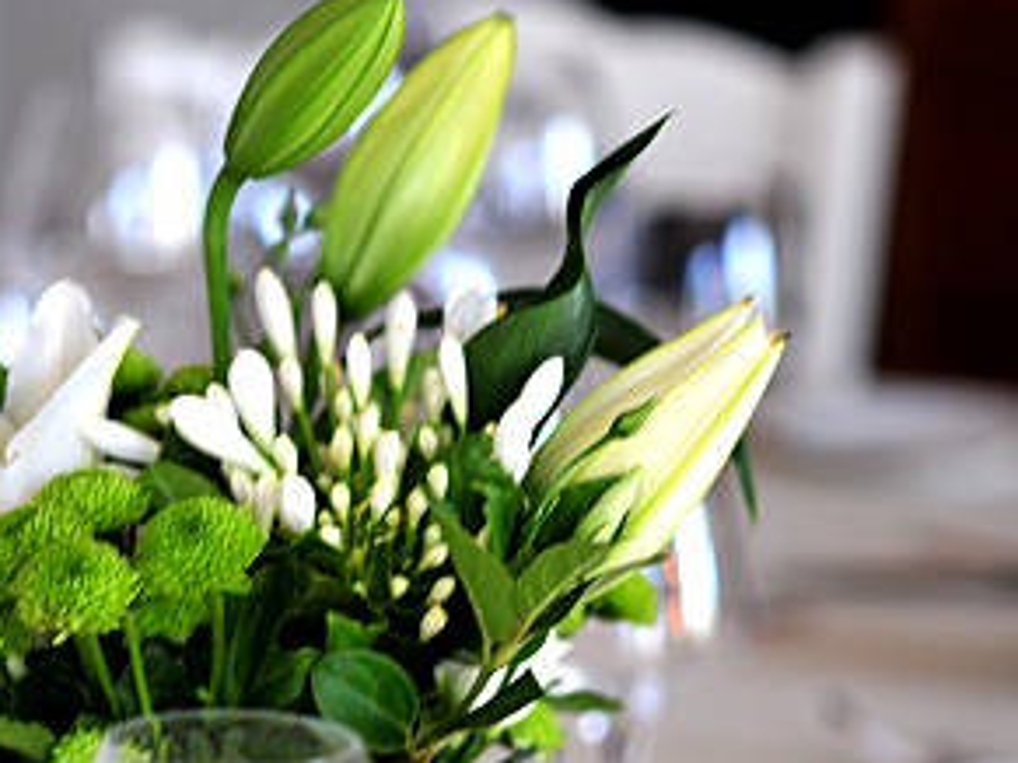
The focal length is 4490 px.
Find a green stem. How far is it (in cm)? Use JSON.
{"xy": [218, 264], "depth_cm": 109.4}
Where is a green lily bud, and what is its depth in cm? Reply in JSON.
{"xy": [418, 166], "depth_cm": 113.0}
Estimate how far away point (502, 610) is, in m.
1.040
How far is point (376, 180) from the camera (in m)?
1.134
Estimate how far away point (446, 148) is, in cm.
112.7
